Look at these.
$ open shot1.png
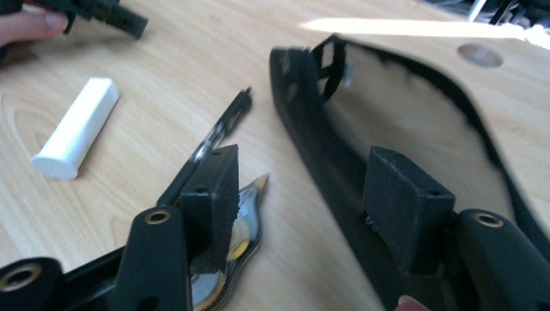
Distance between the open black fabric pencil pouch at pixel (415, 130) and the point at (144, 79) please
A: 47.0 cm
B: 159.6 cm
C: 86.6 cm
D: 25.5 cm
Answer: D: 25.5 cm
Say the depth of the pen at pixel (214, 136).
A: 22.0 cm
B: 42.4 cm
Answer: A: 22.0 cm
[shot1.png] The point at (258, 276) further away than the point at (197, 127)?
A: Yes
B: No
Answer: B: No
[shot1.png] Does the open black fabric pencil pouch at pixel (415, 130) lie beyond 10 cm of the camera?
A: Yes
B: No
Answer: A: Yes
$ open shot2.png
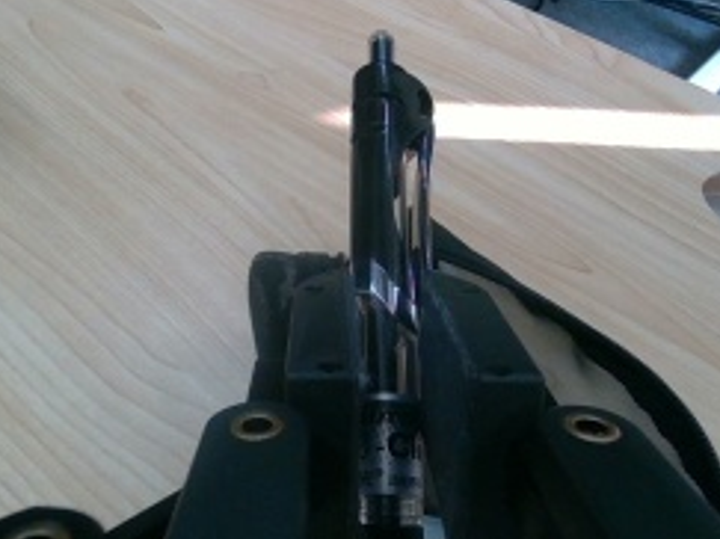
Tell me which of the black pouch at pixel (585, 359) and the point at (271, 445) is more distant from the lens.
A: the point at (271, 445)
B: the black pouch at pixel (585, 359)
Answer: B: the black pouch at pixel (585, 359)
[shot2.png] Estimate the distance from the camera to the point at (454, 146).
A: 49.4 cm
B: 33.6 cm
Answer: B: 33.6 cm
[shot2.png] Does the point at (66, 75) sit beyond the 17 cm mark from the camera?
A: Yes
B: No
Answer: A: Yes
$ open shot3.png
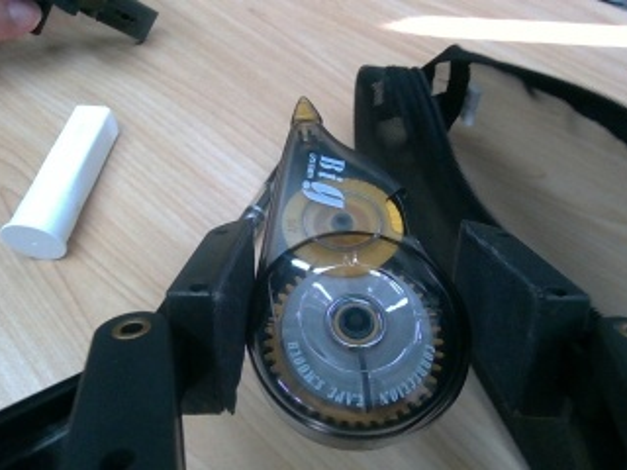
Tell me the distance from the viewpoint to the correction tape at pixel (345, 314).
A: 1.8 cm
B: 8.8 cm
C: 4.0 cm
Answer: B: 8.8 cm
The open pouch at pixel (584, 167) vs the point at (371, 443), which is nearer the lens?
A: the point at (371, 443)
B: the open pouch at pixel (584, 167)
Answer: A: the point at (371, 443)
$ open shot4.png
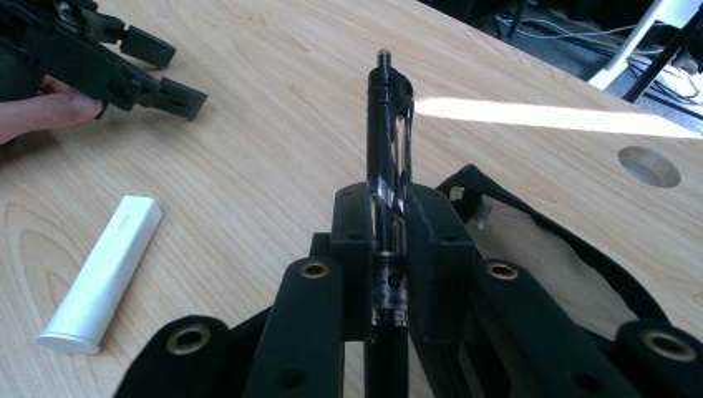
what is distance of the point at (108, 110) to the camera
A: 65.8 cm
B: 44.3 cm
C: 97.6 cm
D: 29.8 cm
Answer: D: 29.8 cm
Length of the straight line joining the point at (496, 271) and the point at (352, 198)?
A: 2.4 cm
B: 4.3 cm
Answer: B: 4.3 cm
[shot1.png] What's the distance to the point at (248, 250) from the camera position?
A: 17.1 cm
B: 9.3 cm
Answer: A: 17.1 cm
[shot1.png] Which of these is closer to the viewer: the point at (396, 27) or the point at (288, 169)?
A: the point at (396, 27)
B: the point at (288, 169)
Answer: B: the point at (288, 169)
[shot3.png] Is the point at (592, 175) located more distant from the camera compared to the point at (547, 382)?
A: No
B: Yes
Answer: B: Yes
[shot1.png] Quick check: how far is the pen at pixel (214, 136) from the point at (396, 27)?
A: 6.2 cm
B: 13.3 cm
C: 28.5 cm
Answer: C: 28.5 cm
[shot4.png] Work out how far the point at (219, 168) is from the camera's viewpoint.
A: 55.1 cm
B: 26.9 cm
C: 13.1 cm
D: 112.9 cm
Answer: B: 26.9 cm
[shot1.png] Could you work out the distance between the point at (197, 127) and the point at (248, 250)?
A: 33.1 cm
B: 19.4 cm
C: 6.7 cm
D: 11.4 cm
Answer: D: 11.4 cm
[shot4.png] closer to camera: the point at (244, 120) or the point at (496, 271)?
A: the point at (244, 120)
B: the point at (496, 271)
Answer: B: the point at (496, 271)
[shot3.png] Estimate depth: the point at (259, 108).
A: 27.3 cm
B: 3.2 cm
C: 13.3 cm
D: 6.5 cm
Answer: A: 27.3 cm
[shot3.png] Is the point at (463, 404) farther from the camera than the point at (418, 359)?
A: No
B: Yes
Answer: B: Yes
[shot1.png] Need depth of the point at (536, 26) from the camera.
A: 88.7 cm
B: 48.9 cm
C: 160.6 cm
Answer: C: 160.6 cm
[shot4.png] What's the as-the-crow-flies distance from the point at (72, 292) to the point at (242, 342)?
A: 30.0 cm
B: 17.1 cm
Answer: B: 17.1 cm
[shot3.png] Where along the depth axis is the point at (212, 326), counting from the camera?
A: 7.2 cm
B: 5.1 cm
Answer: A: 7.2 cm
